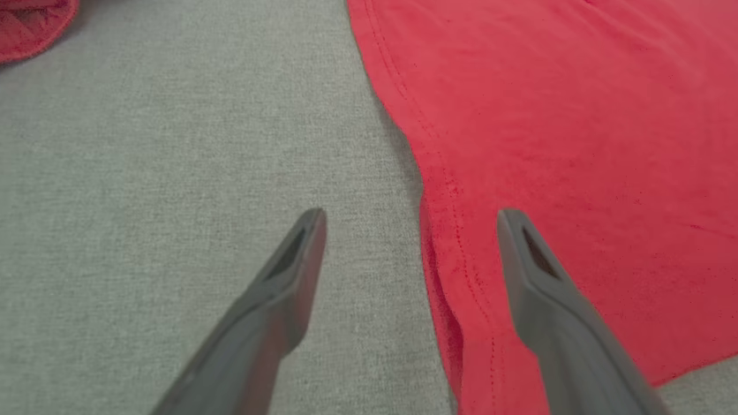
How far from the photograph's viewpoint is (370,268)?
182mm

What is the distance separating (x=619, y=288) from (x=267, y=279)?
163 millimetres

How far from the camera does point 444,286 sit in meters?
0.169

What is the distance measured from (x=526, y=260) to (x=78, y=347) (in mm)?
162

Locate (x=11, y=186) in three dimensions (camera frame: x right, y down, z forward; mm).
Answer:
(-157, -9, 197)

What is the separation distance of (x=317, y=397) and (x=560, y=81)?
0.705 ft

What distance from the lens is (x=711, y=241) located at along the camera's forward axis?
197mm

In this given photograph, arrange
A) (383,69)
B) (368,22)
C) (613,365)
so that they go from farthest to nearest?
1. (368,22)
2. (383,69)
3. (613,365)

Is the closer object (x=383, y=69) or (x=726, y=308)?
(x=726, y=308)

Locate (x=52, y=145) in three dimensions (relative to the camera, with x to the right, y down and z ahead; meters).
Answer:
(-0.149, -0.030, 0.210)

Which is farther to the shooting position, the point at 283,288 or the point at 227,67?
the point at 227,67

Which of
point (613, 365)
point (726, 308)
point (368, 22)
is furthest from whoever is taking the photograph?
point (368, 22)

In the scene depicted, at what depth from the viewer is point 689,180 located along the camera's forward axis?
214mm

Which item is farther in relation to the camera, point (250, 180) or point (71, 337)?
point (250, 180)

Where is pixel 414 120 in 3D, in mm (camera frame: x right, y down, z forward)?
(22, -43, 211)

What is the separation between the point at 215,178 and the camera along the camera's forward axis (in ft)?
0.658

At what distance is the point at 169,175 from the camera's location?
0.660ft

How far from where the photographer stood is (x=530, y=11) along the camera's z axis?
0.299 meters

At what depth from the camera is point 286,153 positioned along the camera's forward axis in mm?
209

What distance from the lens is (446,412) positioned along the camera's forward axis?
6.32 inches

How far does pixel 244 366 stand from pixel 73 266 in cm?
14.5

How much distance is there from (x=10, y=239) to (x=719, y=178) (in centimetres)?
33.9
